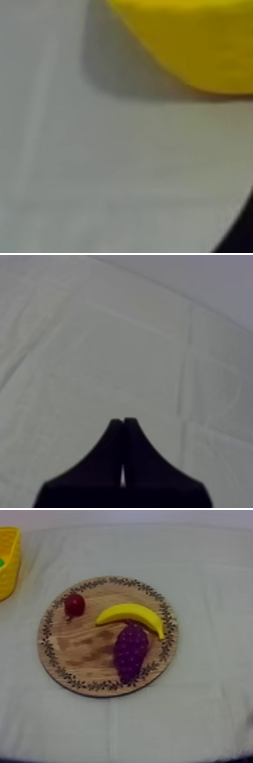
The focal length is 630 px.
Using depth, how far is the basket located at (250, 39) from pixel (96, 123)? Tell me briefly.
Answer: 16.1 cm or so.
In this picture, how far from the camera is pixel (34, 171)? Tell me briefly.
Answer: About 49.3 cm from the camera.
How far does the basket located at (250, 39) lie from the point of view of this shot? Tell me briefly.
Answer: Approximately 39.2 cm.
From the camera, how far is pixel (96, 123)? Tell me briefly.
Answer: 50.3 cm.
